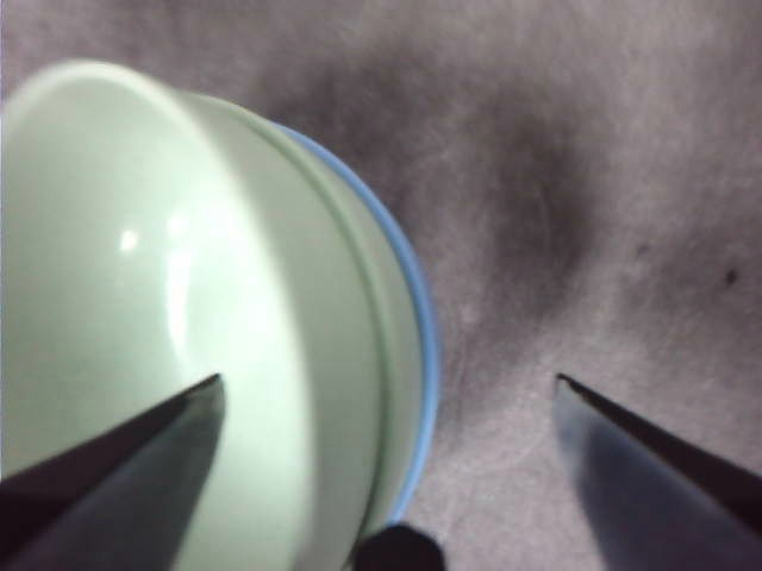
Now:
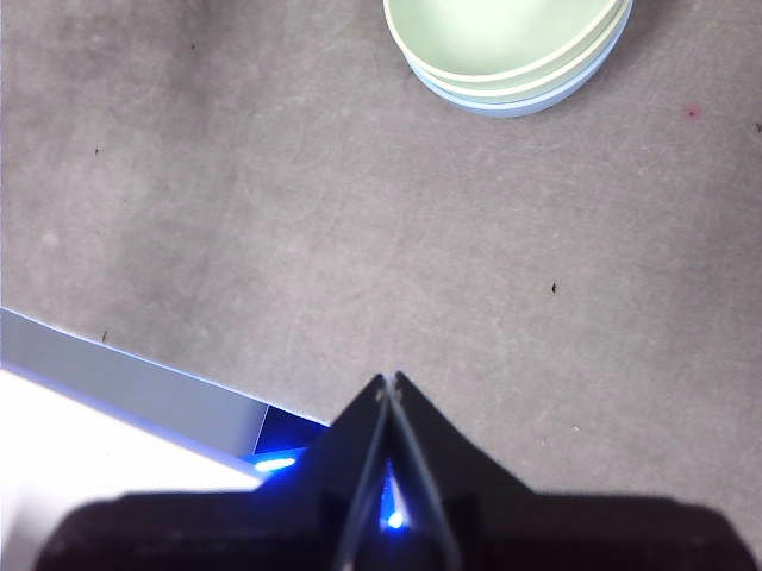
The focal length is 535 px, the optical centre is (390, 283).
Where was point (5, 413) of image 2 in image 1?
out of view
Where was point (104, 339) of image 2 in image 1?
out of view
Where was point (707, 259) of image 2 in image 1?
out of view
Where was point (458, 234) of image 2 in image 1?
out of view
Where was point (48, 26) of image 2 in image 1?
out of view
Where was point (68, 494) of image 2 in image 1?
out of view
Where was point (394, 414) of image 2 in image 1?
on the gripper
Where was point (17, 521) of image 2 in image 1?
out of view
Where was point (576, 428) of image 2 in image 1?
out of view
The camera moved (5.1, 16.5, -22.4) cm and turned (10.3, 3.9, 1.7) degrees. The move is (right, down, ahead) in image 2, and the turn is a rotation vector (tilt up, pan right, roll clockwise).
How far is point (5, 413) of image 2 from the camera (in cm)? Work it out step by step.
In image 1: out of view, so can't triangulate
Depth ~ 45.1 cm
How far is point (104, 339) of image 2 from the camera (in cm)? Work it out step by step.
In image 1: out of view, so can't triangulate
Depth ~ 43.1 cm
